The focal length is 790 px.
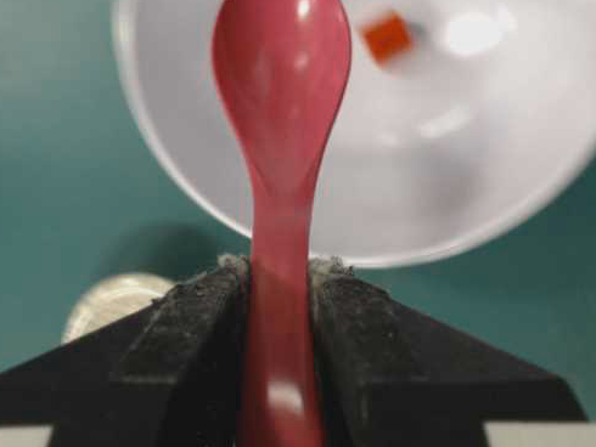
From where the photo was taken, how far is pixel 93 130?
0.33 m

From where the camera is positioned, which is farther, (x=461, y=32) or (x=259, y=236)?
(x=461, y=32)

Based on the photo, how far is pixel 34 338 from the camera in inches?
13.14

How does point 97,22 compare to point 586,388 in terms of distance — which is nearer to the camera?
point 586,388

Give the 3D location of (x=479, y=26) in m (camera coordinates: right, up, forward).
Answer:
(0.063, 0.069, 0.278)

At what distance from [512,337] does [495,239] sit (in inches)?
1.42

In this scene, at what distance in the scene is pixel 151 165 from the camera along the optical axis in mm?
321

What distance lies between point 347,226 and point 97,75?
13.7 centimetres

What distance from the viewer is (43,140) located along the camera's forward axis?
1.087ft

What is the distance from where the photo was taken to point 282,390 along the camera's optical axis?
0.14 metres

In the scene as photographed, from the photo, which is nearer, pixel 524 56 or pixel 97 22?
pixel 524 56

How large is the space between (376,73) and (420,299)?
8.5cm

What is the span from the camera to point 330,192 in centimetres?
26.6

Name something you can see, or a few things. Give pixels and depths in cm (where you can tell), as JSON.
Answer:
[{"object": "spoon", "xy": [280, 90]}, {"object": "red block", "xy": [388, 37], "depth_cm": 27.8}, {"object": "bowl", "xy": [489, 151], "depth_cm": 26.3}]

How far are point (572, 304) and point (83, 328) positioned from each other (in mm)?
180

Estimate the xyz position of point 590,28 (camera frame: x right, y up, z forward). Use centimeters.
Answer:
(8.8, 5.9, 24.2)

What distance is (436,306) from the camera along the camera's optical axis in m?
0.30

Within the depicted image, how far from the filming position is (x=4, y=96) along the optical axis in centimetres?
33.5
